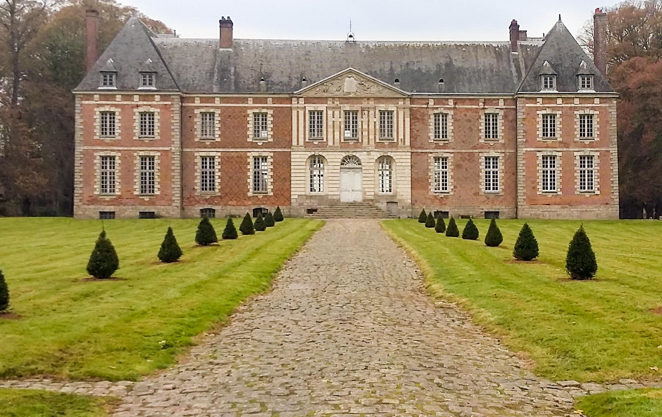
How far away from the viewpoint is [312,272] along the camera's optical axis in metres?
18.2

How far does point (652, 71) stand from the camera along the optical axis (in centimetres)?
4416

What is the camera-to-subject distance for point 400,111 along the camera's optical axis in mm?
42362

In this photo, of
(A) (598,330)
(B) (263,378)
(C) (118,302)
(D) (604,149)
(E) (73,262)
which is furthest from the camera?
(D) (604,149)

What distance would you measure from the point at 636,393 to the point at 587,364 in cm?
132

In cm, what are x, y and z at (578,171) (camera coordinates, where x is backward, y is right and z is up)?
(-4172, 1297, 193)

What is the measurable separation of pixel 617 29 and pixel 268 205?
25820 mm

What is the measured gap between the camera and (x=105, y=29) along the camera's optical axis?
50045mm

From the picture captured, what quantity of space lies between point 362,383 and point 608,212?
1409 inches

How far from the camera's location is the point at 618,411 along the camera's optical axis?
295 inches

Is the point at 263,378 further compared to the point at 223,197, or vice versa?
the point at 223,197

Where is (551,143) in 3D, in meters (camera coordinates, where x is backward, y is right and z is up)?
(-41.82, 11.61, 3.40)

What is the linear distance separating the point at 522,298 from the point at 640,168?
37.8 m

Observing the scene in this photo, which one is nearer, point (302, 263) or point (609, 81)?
point (302, 263)

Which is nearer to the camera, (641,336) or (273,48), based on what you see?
(641,336)

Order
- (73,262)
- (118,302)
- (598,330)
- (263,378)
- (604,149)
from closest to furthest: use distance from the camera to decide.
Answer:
(263,378) → (598,330) → (118,302) → (73,262) → (604,149)

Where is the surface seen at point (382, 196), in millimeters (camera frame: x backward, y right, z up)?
(-42491, 2727, 642)

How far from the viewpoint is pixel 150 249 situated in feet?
74.5

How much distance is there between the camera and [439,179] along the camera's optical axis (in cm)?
4276

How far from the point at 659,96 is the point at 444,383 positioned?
40.2 meters

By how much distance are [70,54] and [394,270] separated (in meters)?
35.3

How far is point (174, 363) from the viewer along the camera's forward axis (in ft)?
32.3

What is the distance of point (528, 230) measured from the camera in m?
19.1
